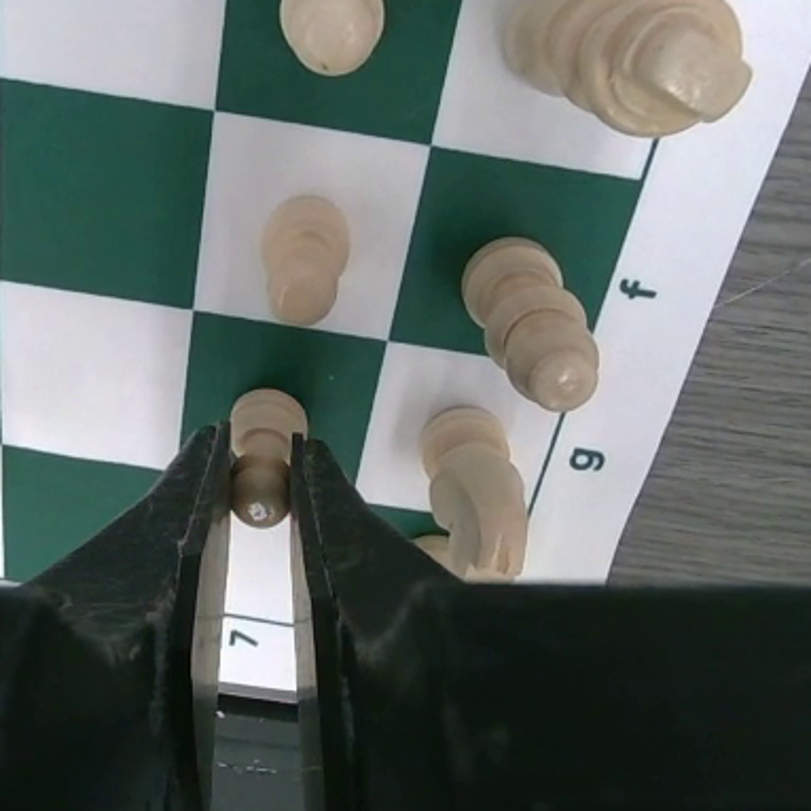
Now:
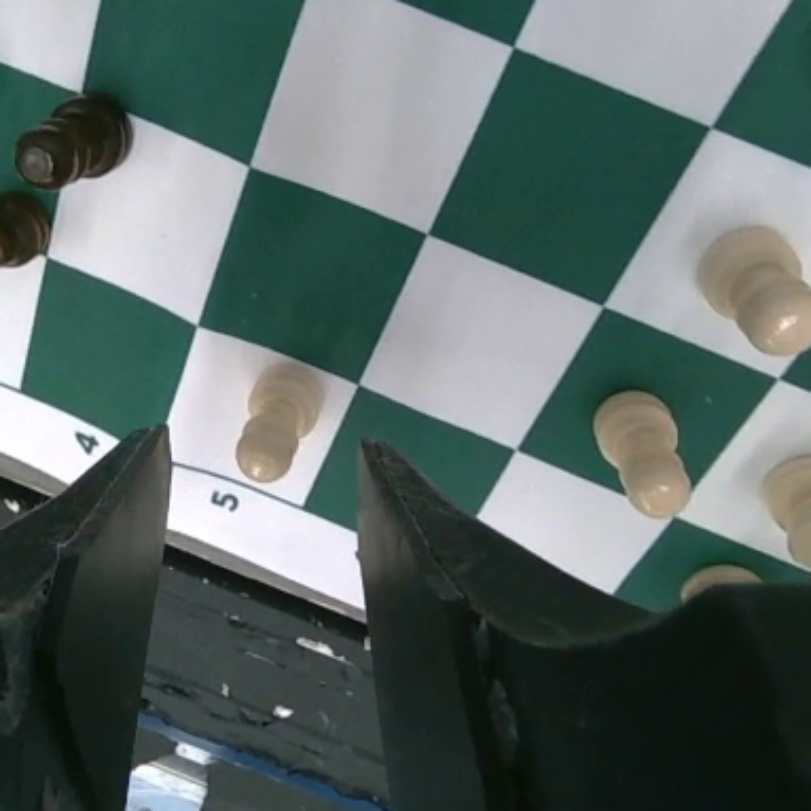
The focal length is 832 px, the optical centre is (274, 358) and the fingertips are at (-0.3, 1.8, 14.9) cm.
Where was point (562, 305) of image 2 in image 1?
[156, 319]
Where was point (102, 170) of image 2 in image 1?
out of view
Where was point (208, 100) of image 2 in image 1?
out of view
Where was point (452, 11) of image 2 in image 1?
out of view
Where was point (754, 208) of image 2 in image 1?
[290, 179]
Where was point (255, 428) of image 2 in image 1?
out of view
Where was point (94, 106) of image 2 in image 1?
out of view
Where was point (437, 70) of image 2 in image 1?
out of view
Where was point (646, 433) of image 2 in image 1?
[254, 435]
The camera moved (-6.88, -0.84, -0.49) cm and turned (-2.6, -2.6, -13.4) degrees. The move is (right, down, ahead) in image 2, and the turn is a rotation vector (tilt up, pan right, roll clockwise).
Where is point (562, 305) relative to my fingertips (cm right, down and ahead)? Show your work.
In image 1: (156, 319)
Lens distortion: small
Corrected for the turn = (156, 319) rotated by (2.6, 2.6, 13.4) degrees = (210, 260)
Disparity in x = 210 - 562 = -352 px
Pixels from centre = 210 - 274 = -64 px
Depth = (focal length * move right - pixels from centre * move ahead) / disparity = (832 * (-6.88) - (-64) * (-0.49)) / (-352) = (-5724.16 - 31.36) / (-352) = -5755.52 / (-352) = 16.4 cm
Right of the camera = (x - centre x) * depth / focal length = (562 - 274) * 16.4 / 832 = 5.7 cm
Down from the camera = (y - centre y) * depth / focal length = (305 - 358) * 16.4 / 832 = -1.0 cm
Offset = (right, down, depth) - fingertips = (5.7, -1.0, 16.4) - (-0.3, 1.8, 14.9) = (6.0, -2.8, 1.5) cm
Between the fingers? no
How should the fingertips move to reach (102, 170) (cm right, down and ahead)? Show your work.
In image 1: out of view, so can't triangulate
Estimated depth ≈ 16.1 cm
Right of the camera = (x - centre x) * depth / focal length = (102 - 274) * 16.1 / 832 = -3.3 cm
Down from the camera = (y - centre y) * depth / focal length = (170 - 358) * 16.1 / 832 = -3.6 cm
Offset = (right, down, depth) - fingertips = (-3.3, -3.6, 16.1) - (-0.3, 1.8, 14.9) = (-3.0, -5.4, 1.2) cm
Between the fingers? no
